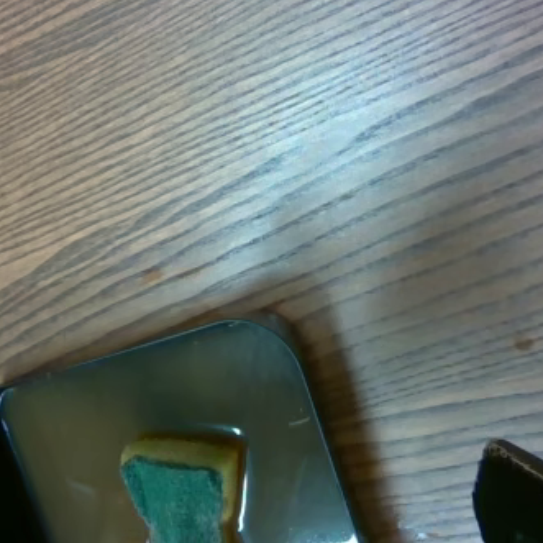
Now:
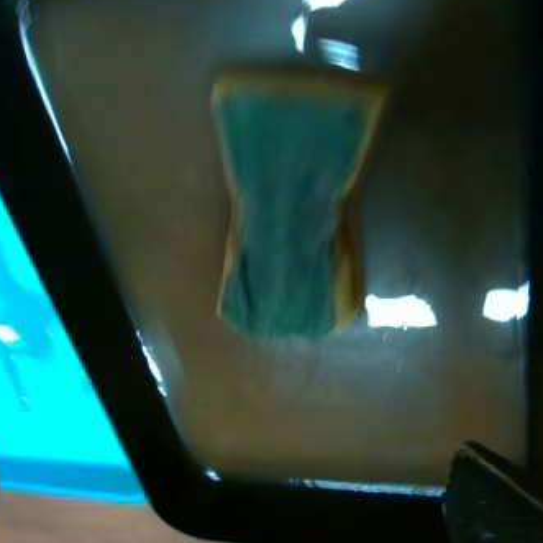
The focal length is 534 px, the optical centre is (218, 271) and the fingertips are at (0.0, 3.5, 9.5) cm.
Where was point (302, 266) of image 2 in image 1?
out of view
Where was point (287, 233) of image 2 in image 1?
out of view
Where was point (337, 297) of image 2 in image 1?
out of view
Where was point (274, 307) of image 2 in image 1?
out of view
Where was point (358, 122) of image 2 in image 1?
[217, 477]
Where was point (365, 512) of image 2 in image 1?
out of view
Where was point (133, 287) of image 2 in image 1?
out of view
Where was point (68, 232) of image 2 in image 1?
out of view
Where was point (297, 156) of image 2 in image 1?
[178, 505]
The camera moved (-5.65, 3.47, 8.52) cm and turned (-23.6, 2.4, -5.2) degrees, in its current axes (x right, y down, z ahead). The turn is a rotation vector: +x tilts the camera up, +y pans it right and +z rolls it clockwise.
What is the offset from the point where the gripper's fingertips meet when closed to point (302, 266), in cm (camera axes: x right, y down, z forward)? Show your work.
Match in image 1: out of view, so can't triangulate
Depth by eye ≈ 20.5 cm
Right of the camera = (x - centre x) × depth / focal length = (302 - 218) × 20.5 / 534 = 3.2 cm
Down from the camera = (y - centre y) × depth / focal length = (266 - 271) × 20.5 / 534 = -0.2 cm
From the fingertips = (right, down, depth) - fingertips = (3.2, -0.2, 20.5) - (0.0, 3.5, 9.5) = (3.2, -3.7, 11.0) cm
Between the fingers? no
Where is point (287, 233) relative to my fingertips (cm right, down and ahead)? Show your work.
Match in image 1: out of view, so can't triangulate
Depth by eye ≈ 19.3 cm
Right of the camera = (x - centre x) × depth / focal length = (287 - 218) × 19.3 / 534 = 2.5 cm
Down from the camera = (y - centre y) × depth / focal length = (233 - 271) × 19.3 / 534 = -1.4 cm
From the fingertips = (right, down, depth) - fingertips = (2.5, -1.4, 19.3) - (0.0, 3.5, 9.5) = (2.5, -4.9, 9.8) cm
Between the fingers? no
